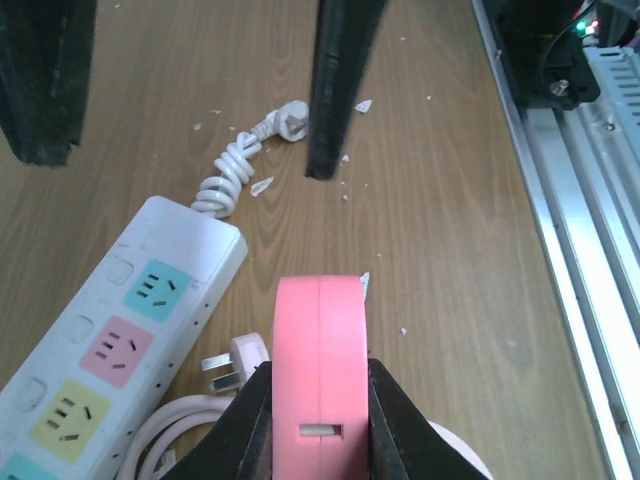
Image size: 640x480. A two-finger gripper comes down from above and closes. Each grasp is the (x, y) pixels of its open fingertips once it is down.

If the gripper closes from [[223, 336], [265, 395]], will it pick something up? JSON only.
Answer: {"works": true}

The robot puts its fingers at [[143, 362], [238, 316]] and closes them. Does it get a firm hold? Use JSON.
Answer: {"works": false, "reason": "misses"}

